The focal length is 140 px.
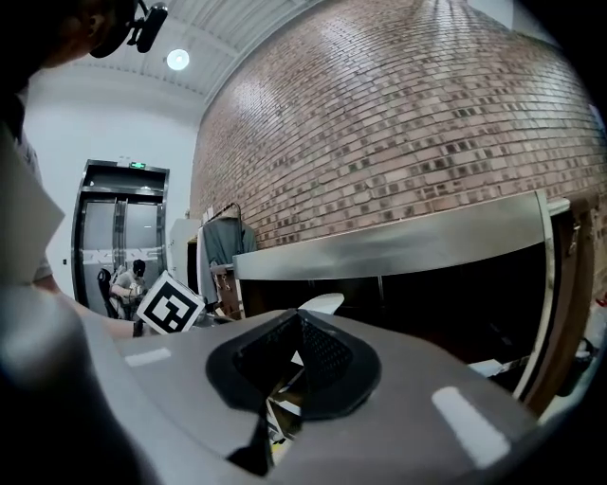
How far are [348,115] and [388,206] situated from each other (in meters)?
0.644

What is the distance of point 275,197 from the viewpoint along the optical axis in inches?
42.87

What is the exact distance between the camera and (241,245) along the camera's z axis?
3.236ft

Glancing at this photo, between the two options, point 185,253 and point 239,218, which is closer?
point 239,218

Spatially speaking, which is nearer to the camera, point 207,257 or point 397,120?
point 397,120

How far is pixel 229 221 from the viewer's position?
1.029 m

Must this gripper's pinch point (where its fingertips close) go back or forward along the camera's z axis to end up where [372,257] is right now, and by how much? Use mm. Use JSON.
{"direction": "forward", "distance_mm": 113}

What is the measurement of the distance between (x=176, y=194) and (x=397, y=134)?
3897 mm

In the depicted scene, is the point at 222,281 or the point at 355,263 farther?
the point at 222,281

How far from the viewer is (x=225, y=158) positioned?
1687mm

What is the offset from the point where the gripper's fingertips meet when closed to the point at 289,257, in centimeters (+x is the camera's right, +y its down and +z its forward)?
(-1.3, -1.2, 21.4)

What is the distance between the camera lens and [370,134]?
0.658 meters

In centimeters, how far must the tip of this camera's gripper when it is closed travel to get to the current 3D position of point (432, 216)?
23.0

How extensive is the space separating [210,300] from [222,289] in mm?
304

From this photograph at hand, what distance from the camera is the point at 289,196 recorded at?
3.288 feet

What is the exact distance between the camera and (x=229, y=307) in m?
0.558

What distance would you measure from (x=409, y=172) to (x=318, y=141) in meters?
0.602

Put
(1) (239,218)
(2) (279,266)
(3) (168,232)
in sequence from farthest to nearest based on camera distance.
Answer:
(3) (168,232) > (1) (239,218) > (2) (279,266)

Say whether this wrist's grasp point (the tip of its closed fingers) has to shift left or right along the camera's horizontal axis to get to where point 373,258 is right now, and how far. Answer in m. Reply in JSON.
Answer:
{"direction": "right", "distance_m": 0.129}

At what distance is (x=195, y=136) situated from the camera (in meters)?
3.020

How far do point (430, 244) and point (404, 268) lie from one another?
0.173ft

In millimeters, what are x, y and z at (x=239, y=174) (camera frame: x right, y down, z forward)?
(-642, -701, 1430)

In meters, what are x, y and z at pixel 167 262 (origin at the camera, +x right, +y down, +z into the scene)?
(-2.658, 0.486, 2.307)

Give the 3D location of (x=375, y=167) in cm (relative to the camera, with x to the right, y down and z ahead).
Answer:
(40.3, -37.9, 66.0)

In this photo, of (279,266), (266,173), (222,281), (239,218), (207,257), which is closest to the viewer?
(279,266)

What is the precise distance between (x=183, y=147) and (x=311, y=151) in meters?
3.984

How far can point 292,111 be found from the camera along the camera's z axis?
98.4 cm
